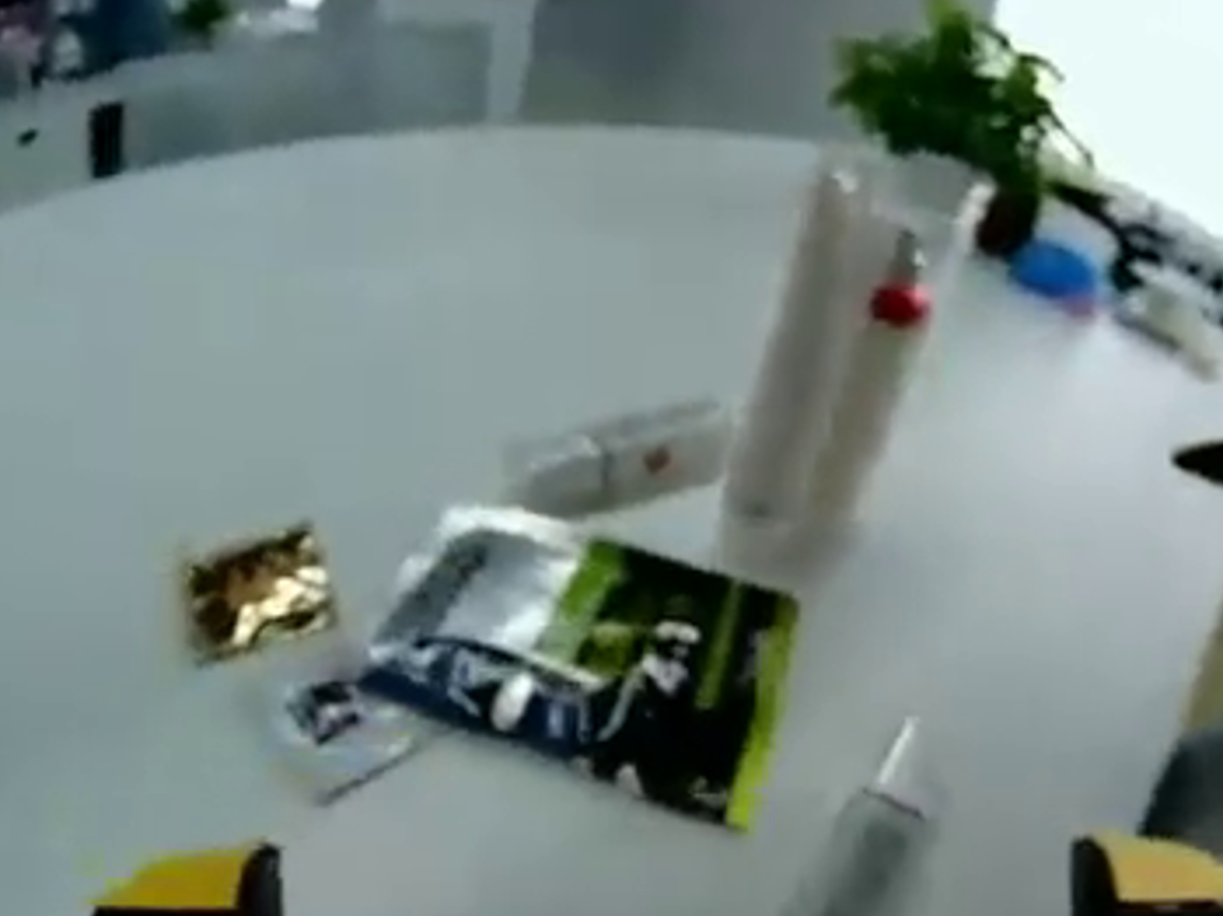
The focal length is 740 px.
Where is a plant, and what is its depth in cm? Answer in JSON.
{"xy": [955, 92], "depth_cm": 86.0}
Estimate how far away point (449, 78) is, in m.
1.595
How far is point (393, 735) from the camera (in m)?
0.237
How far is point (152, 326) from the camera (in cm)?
42.0
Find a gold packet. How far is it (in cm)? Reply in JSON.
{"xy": [256, 592], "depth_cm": 27.0}
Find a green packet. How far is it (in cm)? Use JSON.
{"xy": [606, 655], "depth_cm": 28.0}
